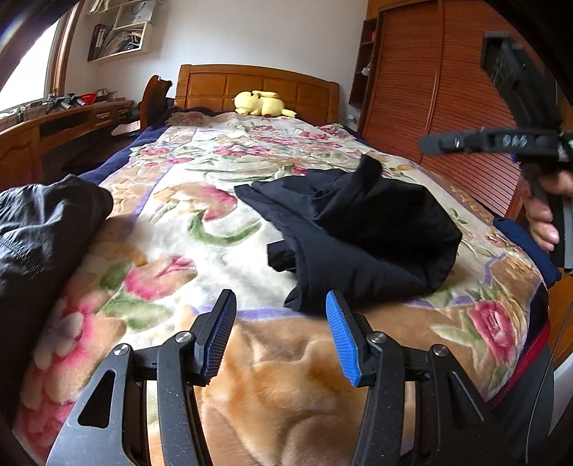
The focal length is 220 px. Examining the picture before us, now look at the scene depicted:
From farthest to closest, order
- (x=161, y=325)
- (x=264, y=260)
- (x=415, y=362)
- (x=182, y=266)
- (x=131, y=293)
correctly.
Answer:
(x=264, y=260) → (x=182, y=266) → (x=131, y=293) → (x=161, y=325) → (x=415, y=362)

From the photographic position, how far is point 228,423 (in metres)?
0.08

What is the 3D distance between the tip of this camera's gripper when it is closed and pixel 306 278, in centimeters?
4.7

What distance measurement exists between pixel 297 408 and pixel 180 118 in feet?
4.96

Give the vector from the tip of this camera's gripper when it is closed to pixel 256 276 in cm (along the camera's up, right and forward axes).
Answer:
(-0.1, -2.4, 9.5)

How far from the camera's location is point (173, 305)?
0.17 meters

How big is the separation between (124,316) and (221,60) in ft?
6.38

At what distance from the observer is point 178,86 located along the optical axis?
1.27m

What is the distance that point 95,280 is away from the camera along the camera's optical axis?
16.9 centimetres

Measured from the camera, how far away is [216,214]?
1.048ft

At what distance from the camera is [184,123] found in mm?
1086

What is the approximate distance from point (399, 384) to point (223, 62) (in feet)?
6.62

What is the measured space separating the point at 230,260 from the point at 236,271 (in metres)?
0.02

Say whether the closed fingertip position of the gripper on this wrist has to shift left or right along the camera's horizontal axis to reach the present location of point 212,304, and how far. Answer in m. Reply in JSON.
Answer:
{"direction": "left", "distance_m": 0.056}

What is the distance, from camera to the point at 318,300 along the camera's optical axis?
0.576 ft

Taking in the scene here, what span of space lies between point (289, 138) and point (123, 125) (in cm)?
114.2

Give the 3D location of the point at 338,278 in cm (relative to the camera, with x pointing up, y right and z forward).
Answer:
(-3.1, 4.9, 18.1)

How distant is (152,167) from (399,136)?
55.14 inches

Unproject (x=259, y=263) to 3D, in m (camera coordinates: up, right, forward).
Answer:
(-0.024, -0.024, 0.244)

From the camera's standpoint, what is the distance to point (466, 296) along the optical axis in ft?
0.74

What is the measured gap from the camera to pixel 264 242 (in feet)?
0.91

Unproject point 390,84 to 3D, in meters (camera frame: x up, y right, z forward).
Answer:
(1.118, 0.782, 1.134)

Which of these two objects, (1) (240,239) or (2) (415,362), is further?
(1) (240,239)

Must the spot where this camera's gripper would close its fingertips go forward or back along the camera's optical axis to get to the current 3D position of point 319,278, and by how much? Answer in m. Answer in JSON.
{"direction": "forward", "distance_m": 0.045}

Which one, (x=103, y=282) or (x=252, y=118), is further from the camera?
(x=252, y=118)

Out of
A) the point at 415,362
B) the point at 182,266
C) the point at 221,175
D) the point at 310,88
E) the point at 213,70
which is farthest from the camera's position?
the point at 310,88

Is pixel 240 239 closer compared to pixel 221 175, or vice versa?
pixel 240 239
